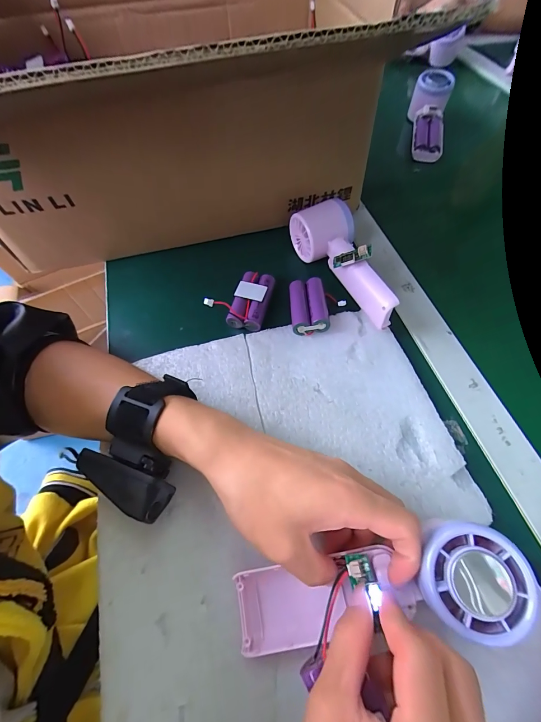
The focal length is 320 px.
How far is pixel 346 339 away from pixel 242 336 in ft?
0.34

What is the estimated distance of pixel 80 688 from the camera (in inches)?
10.61

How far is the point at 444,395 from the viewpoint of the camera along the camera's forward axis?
0.946 feet

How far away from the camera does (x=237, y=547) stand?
0.738ft

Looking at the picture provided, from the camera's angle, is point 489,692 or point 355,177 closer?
point 489,692

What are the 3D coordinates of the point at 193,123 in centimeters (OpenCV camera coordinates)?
(-6.6, -20.4, 27.3)

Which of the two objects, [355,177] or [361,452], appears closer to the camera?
[361,452]

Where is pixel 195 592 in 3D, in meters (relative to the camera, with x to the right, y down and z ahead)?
(-0.051, 0.155, 0.214)

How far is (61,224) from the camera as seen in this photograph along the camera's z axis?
32.5 cm

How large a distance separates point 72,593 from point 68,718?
0.09 m

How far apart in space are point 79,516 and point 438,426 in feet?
1.29

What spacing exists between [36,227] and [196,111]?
199 mm

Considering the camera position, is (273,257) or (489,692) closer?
(489,692)

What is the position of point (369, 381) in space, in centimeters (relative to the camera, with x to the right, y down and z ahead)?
(8.9, 1.8, 28.7)

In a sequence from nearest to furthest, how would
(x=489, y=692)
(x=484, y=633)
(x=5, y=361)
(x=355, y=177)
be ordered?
(x=484, y=633), (x=489, y=692), (x=5, y=361), (x=355, y=177)

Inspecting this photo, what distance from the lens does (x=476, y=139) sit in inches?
36.50

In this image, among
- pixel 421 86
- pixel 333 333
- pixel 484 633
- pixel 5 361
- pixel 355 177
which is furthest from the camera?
pixel 421 86

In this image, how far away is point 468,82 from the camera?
31.88 inches

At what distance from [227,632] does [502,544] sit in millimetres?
173

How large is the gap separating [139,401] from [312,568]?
148 mm

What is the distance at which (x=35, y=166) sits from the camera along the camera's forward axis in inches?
12.25

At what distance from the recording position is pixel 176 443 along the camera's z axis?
19.7 centimetres

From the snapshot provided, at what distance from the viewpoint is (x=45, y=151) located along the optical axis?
29.8 cm
